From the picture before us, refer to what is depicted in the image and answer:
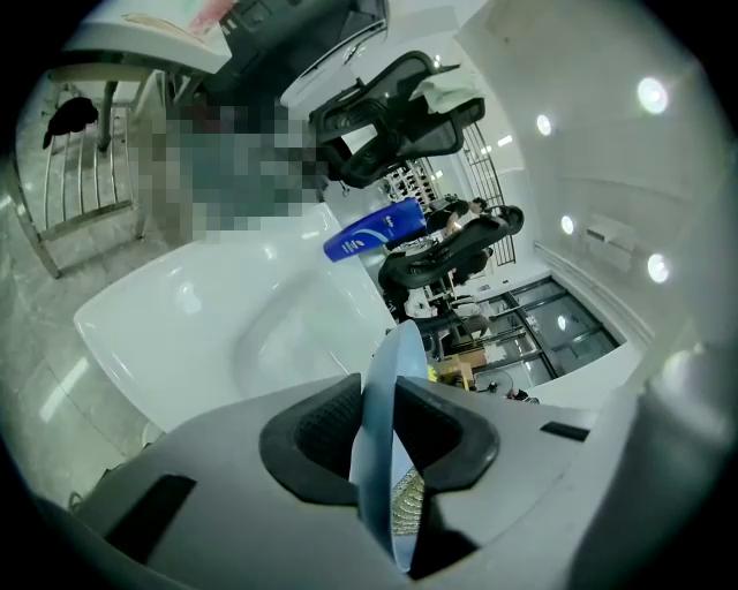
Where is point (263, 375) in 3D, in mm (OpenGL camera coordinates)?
(-180, -136, -242)

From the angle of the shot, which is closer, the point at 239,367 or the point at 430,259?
the point at 239,367

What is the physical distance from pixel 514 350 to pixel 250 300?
16.930 ft

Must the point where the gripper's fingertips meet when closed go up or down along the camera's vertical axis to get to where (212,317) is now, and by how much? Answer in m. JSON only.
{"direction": "up", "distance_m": 0.031}

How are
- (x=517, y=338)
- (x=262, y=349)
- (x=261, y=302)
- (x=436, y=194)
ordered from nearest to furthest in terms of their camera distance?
(x=261, y=302)
(x=262, y=349)
(x=517, y=338)
(x=436, y=194)

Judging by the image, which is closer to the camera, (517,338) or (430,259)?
(430,259)

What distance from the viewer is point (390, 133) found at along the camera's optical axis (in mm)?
660

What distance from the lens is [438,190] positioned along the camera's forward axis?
464.3 cm

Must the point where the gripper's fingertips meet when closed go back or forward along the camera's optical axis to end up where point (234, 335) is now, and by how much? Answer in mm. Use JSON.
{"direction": "forward", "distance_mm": 29}

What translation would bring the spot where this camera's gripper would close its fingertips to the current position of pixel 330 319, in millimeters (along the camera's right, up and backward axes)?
(-95, -2, -233)

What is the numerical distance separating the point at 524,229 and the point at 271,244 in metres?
6.83

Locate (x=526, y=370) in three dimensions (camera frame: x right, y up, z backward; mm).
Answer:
(3541, -1818, -3047)

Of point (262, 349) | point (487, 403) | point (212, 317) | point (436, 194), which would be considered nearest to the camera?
point (487, 403)

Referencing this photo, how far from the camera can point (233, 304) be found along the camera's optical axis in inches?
5.71

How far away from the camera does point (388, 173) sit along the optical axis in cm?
107.8

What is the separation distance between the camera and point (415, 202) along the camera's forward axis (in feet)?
0.79

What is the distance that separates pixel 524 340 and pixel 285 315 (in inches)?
208.79

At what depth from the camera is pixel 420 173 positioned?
4.50 metres

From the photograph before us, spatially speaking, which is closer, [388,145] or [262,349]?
[262,349]

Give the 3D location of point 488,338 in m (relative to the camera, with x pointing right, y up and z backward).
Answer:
(3.127, -1.256, -4.150)

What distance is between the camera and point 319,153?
715 mm

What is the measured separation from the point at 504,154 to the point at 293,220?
6.36 meters

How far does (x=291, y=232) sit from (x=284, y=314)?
14.1 centimetres

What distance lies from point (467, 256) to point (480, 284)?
5560 mm

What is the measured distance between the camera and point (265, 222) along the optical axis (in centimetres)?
20.2

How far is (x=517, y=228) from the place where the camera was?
0.67 m

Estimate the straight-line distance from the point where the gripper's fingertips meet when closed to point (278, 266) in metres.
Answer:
0.19
